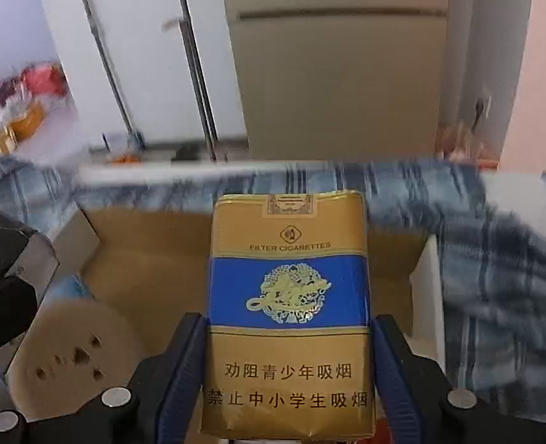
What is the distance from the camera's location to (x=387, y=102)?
92.8 cm

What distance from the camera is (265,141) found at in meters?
1.071

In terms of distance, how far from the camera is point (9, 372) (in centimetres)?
16.2

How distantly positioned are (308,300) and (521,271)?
16.3cm

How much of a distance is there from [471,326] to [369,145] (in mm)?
875

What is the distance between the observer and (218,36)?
1.358m

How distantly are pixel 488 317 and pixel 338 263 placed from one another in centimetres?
14.0

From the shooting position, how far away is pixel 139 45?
55.38 inches

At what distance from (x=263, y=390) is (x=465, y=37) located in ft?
5.032

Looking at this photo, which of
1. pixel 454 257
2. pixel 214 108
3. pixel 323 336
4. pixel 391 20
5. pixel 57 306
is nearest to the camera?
pixel 323 336

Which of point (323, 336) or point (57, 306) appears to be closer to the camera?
point (323, 336)

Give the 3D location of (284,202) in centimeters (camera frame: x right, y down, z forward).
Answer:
(0.4, -0.7, 14.0)

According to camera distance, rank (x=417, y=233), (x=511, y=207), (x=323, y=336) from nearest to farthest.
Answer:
1. (x=323, y=336)
2. (x=417, y=233)
3. (x=511, y=207)

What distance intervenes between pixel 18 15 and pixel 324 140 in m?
2.895

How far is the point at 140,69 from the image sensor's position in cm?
148.7

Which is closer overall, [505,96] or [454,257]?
[454,257]

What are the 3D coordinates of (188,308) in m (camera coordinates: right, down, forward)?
(-0.053, 0.054, 0.238)

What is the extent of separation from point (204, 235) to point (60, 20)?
163.4 cm

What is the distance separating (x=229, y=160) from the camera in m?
1.574

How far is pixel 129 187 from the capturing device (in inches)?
13.17

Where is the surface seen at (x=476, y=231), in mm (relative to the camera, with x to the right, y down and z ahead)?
(135, 6, 236)

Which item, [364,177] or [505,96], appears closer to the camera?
[364,177]

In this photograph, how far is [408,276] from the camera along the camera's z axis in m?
0.231
